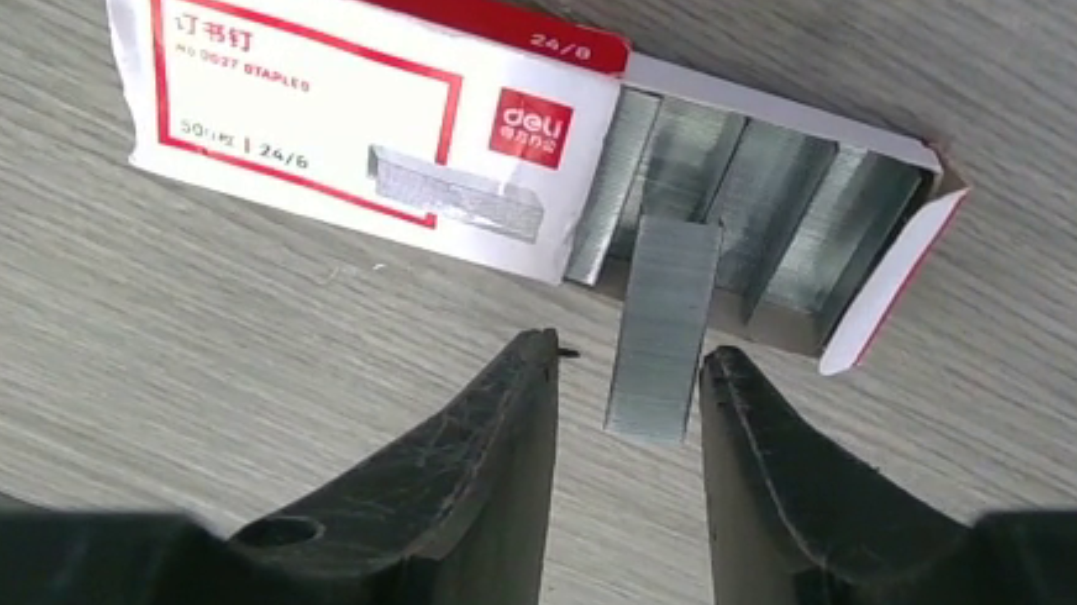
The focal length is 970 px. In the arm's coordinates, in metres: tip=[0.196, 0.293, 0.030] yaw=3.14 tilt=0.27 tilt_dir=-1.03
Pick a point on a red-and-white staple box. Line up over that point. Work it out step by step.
Red-and-white staple box: at (356, 112)
Where the gripper would land: (625, 360)
Error right in the image ≈ -0.037 m
Error up in the image ≈ 0.039 m
Image right, in the arm's axes = (cos(yaw), sin(yaw)) = (cos(3.14), sin(3.14)) = (-1.000, 0.002)
Image up, in the arm's axes = (-sin(yaw), cos(yaw)) = (-0.002, -1.000)
Move = error right * image right + error up * image up = -0.037 * (-1.000, 0.002) + 0.039 * (-0.002, -1.000) = (0.037, -0.039) m
Target = tip + move = (0.196, 0.293) + (0.037, -0.039) = (0.233, 0.254) m
Distance to move = sqrt(0.037^2 + (-0.039)^2) = 0.054 m
Lined up before the move (within 0.02 m)? 0.054 >= 0.02, so no
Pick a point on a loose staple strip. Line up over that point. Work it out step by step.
Loose staple strip: at (663, 319)
Where the gripper would land: (625, 360)
Error right in the image ≈ 0.006 m
Error up in the image ≈ 0.009 m
Image right, in the arm's axes = (cos(yaw), sin(yaw)) = (cos(3.14), sin(3.14)) = (-1.000, 0.002)
Image up, in the arm's axes = (-sin(yaw), cos(yaw)) = (-0.002, -1.000)
Move = error right * image right + error up * image up = 0.006 * (-1.000, 0.002) + 0.009 * (-0.002, -1.000) = (-0.006, -0.009) m
Target = tip + move = (0.196, 0.293) + (-0.006, -0.009) = (0.190, 0.284) m
Distance to move = sqrt((-0.006)^2 + (-0.009)^2) = 0.011 m
Lined up before the move (within 0.02 m)? 0.011 < 0.02, so yes
